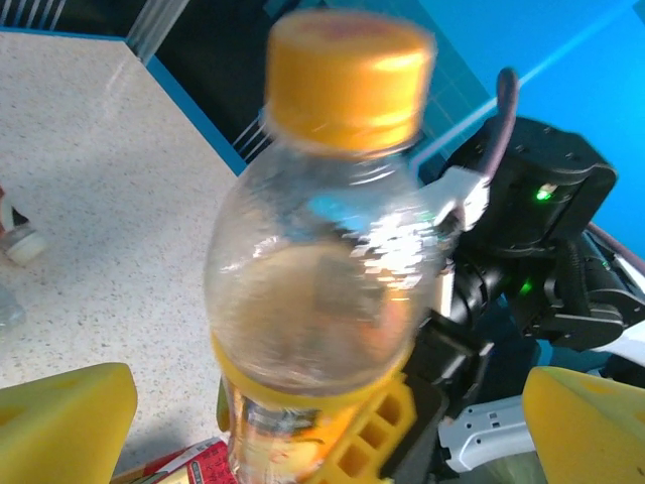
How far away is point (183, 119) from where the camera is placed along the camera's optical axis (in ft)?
2.282

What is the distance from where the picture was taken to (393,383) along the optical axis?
15.8 cm

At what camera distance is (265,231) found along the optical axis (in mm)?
88

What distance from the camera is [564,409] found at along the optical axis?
78 mm

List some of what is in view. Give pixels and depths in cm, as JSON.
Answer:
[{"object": "bottle", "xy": [338, 222], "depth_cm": 8.7}]

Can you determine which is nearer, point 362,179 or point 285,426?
point 362,179

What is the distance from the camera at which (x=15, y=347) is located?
340 millimetres

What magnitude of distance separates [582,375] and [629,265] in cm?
26.3

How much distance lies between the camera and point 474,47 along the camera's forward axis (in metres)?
0.578

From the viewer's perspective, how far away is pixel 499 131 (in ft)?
0.578

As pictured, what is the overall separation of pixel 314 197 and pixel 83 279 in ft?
1.372

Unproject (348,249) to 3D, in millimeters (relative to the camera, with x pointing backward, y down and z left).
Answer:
(-88, 2, -6)

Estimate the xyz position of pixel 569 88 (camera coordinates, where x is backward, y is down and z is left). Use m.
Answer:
(-0.553, -0.218, -0.353)

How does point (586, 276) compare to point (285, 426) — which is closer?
point (285, 426)

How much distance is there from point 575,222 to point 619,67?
18.49 inches

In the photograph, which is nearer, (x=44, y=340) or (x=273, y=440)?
(x=273, y=440)

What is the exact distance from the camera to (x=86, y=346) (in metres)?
0.381

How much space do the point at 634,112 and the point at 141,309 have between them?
2.281 ft
